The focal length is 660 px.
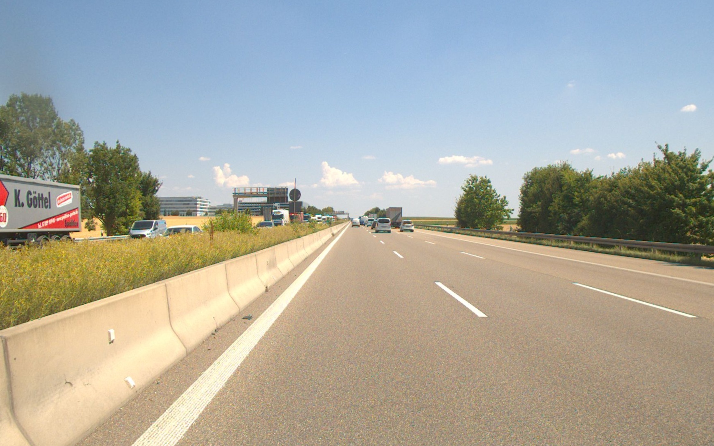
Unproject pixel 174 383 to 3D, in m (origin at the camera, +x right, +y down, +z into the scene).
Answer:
(-1.71, 1.44, 6.23)

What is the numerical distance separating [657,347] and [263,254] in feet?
31.4

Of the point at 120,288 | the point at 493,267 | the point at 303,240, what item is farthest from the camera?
the point at 303,240

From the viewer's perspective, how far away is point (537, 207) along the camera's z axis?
58.6 m

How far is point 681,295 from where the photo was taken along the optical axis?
14415 mm

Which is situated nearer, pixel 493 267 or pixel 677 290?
pixel 677 290

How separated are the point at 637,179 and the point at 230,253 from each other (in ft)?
102

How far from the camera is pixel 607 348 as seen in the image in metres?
8.12

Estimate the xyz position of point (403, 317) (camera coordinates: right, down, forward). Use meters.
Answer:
(0.75, 1.47, 10.74)

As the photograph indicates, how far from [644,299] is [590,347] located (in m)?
6.12

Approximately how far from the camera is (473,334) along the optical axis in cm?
902

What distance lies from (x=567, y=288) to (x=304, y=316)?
7.69 meters

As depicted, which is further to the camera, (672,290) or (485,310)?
(672,290)

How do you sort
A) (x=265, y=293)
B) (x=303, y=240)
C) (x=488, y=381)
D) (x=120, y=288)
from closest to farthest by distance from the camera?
(x=488, y=381), (x=120, y=288), (x=265, y=293), (x=303, y=240)

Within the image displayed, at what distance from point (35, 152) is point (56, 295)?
47570mm

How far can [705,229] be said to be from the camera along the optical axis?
33.1 meters

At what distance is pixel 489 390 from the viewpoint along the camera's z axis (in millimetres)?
6052

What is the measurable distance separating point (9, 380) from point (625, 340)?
7452 mm

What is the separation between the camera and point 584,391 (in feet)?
20.1

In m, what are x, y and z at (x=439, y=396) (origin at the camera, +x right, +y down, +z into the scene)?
(0.74, 1.47, 5.87)

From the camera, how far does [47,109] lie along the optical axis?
50977 mm

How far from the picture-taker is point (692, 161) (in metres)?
35.8

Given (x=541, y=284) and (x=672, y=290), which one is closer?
(x=672, y=290)
